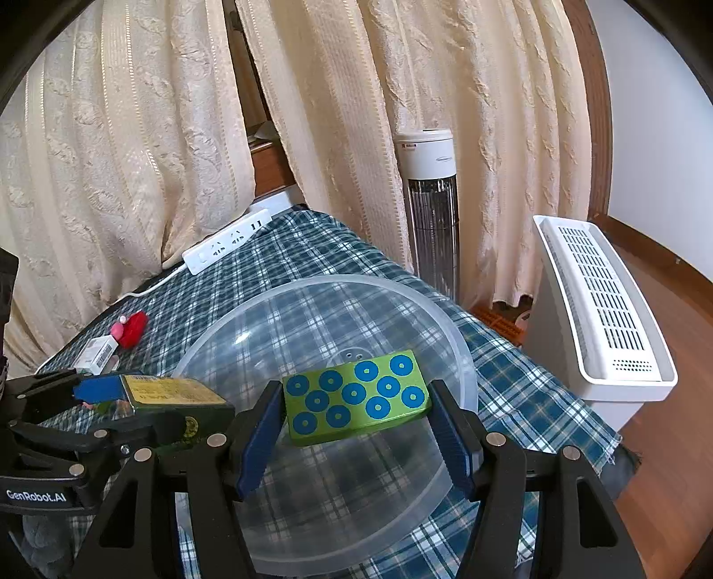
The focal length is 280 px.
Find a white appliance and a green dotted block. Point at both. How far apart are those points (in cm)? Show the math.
White appliance: at (592, 328), depth ~ 30.3 cm
Green dotted block: at (362, 397), depth ~ 10.9 cm
Difference across the image ~ 35.3 cm
Depth difference = 30.3 - 10.9 = 19.4 cm
Straight-line distance = sqrt(difference across the image**2 + depth difference**2) = sqrt(35.3**2 + 19.4**2) = 40.3 cm
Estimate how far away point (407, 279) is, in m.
0.270
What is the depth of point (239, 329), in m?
0.240
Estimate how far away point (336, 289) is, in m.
0.247
